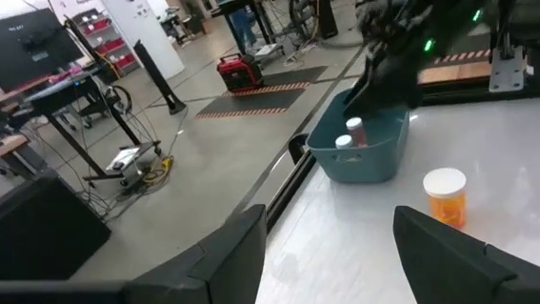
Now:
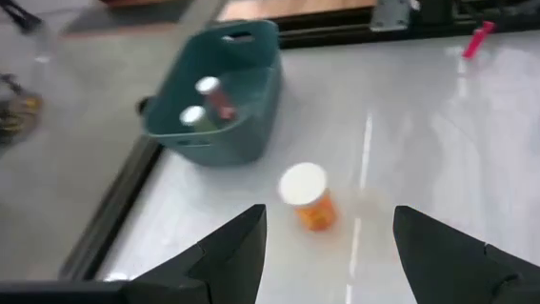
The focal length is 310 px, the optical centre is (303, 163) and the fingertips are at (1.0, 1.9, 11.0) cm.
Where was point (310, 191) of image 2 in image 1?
[451, 184]
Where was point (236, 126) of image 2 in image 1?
[381, 144]
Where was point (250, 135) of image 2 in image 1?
[390, 155]
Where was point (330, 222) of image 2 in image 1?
[461, 223]
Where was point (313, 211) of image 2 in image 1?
[450, 202]
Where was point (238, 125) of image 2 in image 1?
[385, 143]
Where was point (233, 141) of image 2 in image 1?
[376, 157]
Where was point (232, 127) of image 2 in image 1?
[378, 144]
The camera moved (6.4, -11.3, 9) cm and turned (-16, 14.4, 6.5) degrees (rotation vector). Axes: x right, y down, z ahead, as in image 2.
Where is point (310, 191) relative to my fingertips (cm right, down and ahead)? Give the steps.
In image 1: (451, 184)
Lens distortion: small
Without the rotation = (451, 184) rotated by (16, -14.4, -6.5) degrees = (363, 86)
Disparity in y = 86 - 191 = -105 px
Pixels from centre = 86 - 163 = -77 px
Depth = (focal length · move down - pixels from centre · move ahead) / disparity = (310 · (-11.3) - (-77) · 9) / (-105) = (-3503 - (-693)) / (-105) = -2810 / (-105) = 26.8 cm
Right of the camera = (x - centre x) · depth / focal length = (310 - 303) · 26.8 / 310 = 0.6 cm
Down from the camera = (y - centre y) · depth / focal length = (191 - 163) · 26.8 / 310 = 2.4 cm
Offset = (right, down, depth) - fingertips = (0.6, 2.4, 26.8) - (1.0, 1.9, 11.0) = (-0.4, 0.5, 15.8) cm
Is that point where the fingertips would close? no
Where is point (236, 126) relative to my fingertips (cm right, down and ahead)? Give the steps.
In image 1: (381, 144)
Lens distortion: small
Without the rotation = (381, 144) rotated by (16, -14.4, -6.5) degrees = (296, 50)
Disparity in y = 50 - 126 = -76 px
Pixels from centre = 50 - 163 = -113 px
Depth = (focal length · move down - pixels from centre · move ahead) / disparity = (310 · (-11.3) - (-113) · 9) / (-76) = (-3503 - (-1017)) / (-76) = -2486 / (-76) = 32.7 cm
Right of the camera = (x - centre x) · depth / focal length = (236 - 303) · 32.7 / 310 = -7.1 cm
Down from the camera = (y - centre y) · depth / focal length = (126 - 163) · 32.7 / 310 = -3.9 cm
Offset = (right, down, depth) - fingertips = (-7.1, -3.9, 32.7) - (1.0, 1.9, 11.0) = (-8.1, -5.8, 21.7) cm
Is that point where the fingertips would close? no
